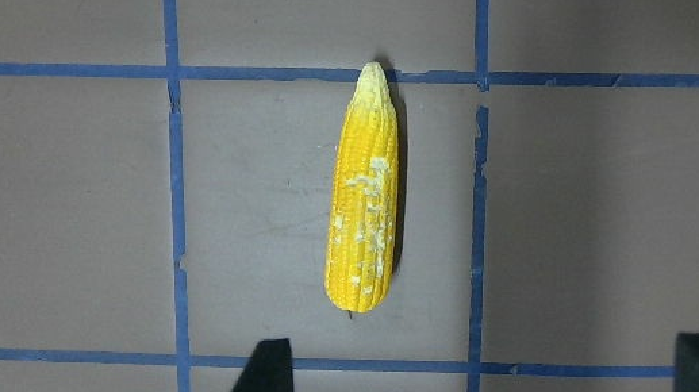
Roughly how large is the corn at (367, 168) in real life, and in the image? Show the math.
Real span ≈ 18.3 cm
Edge pixels: (355, 311), (376, 62)
Span in pixels = √((376 − 355)² + (311 − 62)²) = 250 px
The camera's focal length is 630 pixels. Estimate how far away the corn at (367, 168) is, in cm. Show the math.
Distance from the camera = focal length × real span / span in pixels = 630 × 18.3 / 250 = 46.1 cm
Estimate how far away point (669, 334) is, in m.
0.508
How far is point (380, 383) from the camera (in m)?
0.519
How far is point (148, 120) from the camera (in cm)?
49.0
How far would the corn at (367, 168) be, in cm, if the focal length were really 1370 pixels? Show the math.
Distance from the camera = focal length × real span / span in pixels = 1370 × 18.3 / 250 = 100.3 cm
